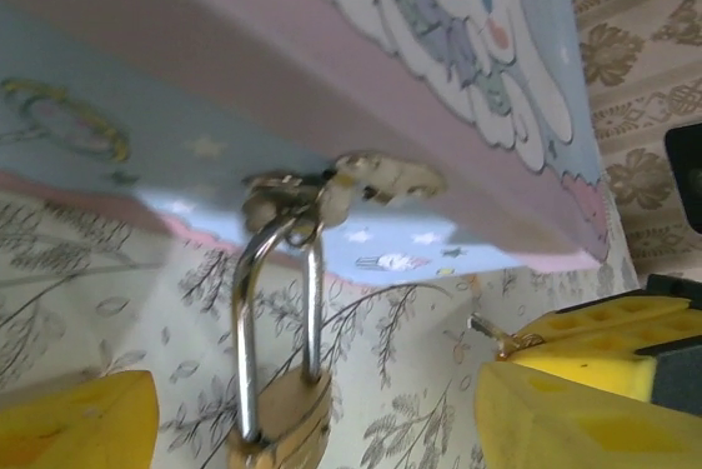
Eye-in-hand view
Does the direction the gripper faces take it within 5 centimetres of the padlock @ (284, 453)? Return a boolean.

True

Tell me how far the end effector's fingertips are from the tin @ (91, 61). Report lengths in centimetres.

7.0 centimetres.

